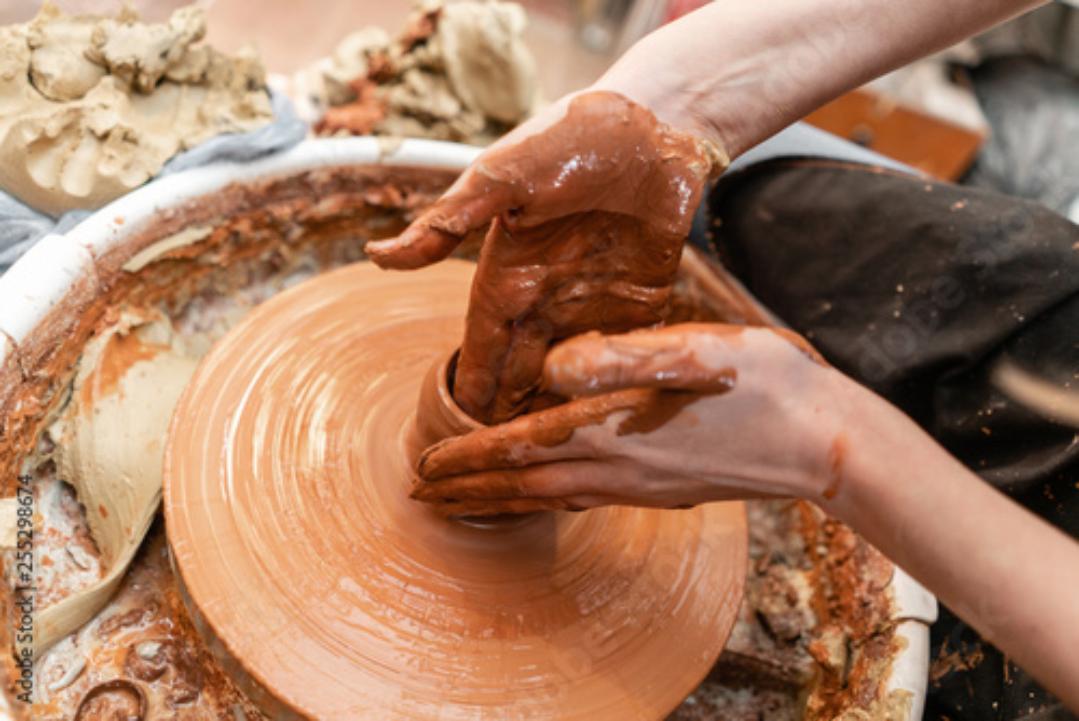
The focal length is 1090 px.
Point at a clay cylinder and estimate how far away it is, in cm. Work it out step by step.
Location: (436, 411)
Endpoints: (415, 467), (456, 350)
Size in the image = √((456 - 415)² + (467 - 350)²) = 124 px
Real size ≈ 5.0 cm
Depth = focal length · real size / size in the image = 1090 · 5.0 / 124 = 44.0 cm
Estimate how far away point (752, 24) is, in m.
0.487
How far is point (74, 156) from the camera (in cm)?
51.7
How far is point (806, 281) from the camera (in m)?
0.584
